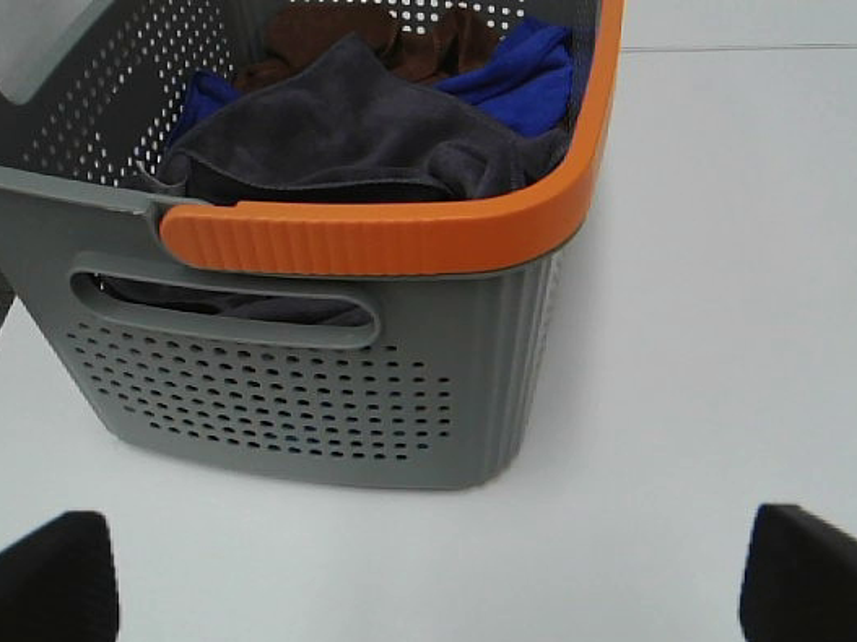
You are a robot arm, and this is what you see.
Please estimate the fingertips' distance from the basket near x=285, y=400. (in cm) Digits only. 23.8
